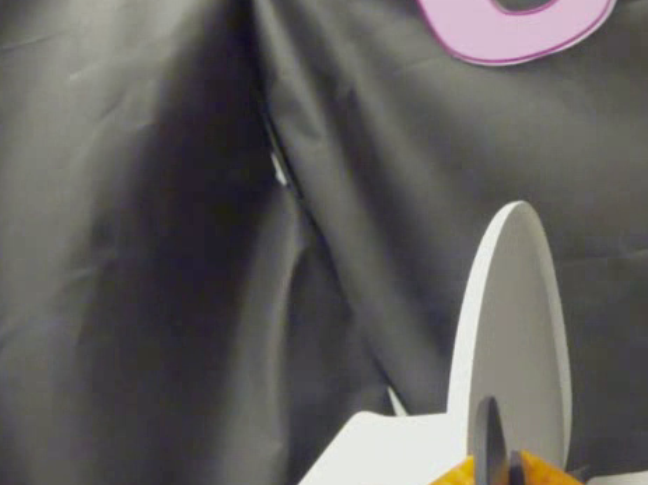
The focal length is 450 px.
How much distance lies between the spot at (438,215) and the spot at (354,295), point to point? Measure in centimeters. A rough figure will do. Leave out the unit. 16
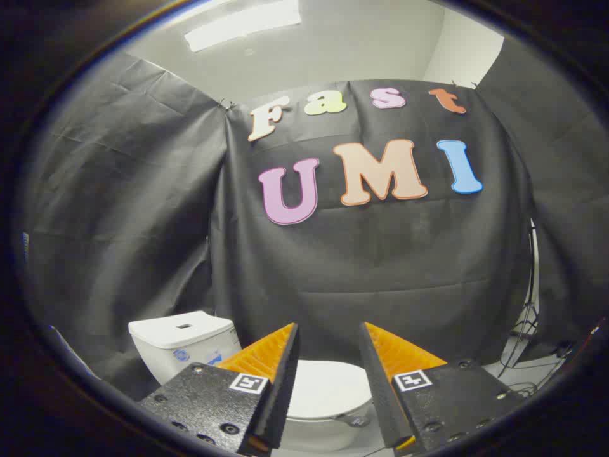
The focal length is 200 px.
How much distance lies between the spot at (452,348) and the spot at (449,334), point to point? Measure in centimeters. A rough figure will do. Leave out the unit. 9
